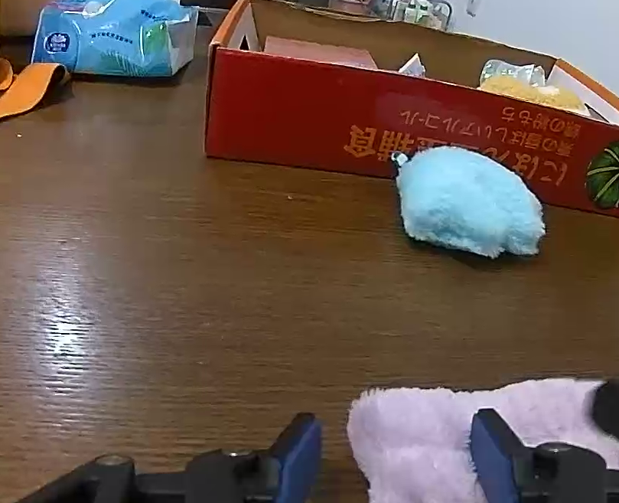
(1) How far away does the wooden table near (96, 272) sit from the point where this was shot?
1. 0.24m 2. 0.07m 3. 0.13m 4. 0.44m
Solution: 1
(2) How much farther from the viewer is the point at (611, 17) than the folded fleece cloth near (432, 464)?
1. 0.98m 2. 3.23m 3. 0.54m 4. 1.77m
Solution: 1
(3) Report the point-to-point distance between the folded fleece cloth near (432, 464) and the cardboard box near (402, 112).
1. 0.48m 2. 0.24m
Solution: 2
(4) Q: distance between the plush toy near (470, 204) and the point at (611, 17)?
1. 1.15m 2. 0.30m 3. 0.59m
Solution: 1
(5) Figure out whether the plush toy near (470, 204) or the cardboard box near (402, 112) is nearer the camera.
1. the cardboard box 2. the plush toy
Solution: 2
(6) How much farther away does the point at (595, 170) sit than the point at (78, 315)?
1. 0.07m 2. 0.28m 3. 0.14m
Solution: 3
(7) quick q: the point at (516, 58) farther from cam than the point at (63, 380)?
1. Yes 2. No
Solution: 1
